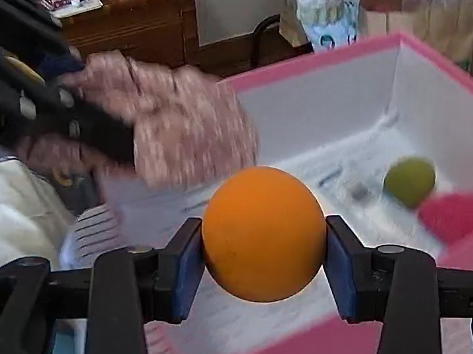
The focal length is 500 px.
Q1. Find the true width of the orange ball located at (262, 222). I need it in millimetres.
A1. 34

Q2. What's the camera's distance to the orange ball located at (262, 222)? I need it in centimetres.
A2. 13.0

